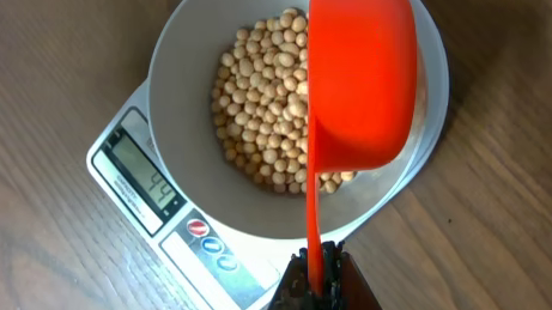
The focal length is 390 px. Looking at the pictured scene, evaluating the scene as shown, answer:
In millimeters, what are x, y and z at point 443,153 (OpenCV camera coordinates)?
(99, -1, 221)

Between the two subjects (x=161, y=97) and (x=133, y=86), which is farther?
(x=133, y=86)

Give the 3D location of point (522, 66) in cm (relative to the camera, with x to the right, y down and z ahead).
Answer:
(13.9, -5.0, 20.5)

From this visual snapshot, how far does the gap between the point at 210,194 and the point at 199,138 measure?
3.2 centimetres

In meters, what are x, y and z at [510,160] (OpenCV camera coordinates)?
(0.134, 0.003, 0.211)

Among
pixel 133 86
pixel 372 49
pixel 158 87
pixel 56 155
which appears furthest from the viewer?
pixel 56 155

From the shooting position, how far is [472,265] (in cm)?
22.1

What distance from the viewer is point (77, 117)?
289 mm

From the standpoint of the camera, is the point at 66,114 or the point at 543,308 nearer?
the point at 543,308

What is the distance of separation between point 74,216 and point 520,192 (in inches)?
11.76

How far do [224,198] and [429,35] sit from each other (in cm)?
12.6

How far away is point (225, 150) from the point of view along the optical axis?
0.687ft

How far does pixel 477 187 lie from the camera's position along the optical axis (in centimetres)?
21.7

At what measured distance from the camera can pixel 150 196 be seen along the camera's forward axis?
258mm

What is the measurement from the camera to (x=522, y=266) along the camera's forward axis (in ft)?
0.700

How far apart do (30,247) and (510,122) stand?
344mm

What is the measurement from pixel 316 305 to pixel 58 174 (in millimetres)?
278

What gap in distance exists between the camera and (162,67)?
0.578 feet

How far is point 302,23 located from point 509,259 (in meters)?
0.177

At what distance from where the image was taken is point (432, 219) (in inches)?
8.88

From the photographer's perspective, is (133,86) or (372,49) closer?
(372,49)

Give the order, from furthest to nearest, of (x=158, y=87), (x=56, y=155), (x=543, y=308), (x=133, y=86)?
(x=56, y=155)
(x=133, y=86)
(x=543, y=308)
(x=158, y=87)

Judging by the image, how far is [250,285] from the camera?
0.241 m
